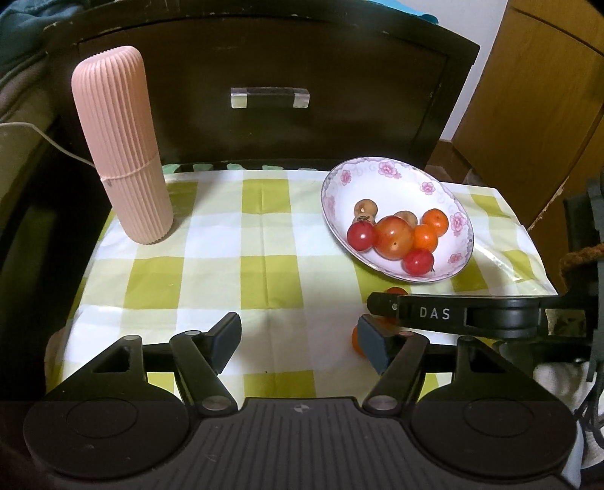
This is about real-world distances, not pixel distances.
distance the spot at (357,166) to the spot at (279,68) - 15.6 centimeters
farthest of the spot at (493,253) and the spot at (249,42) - the spot at (493,253)
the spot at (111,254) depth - 25.0 centimeters
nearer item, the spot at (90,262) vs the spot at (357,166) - the spot at (90,262)
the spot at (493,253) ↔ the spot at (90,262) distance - 49.4 centimeters
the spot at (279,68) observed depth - 27.2 centimeters
